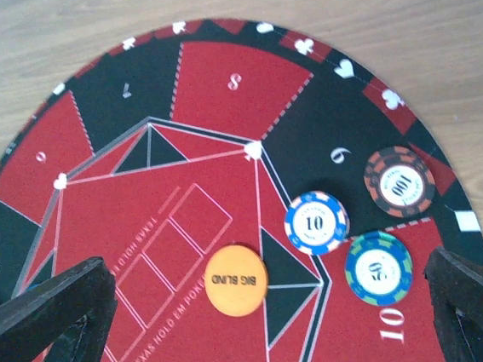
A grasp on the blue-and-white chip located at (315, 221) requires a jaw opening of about 4.0 centimeters.
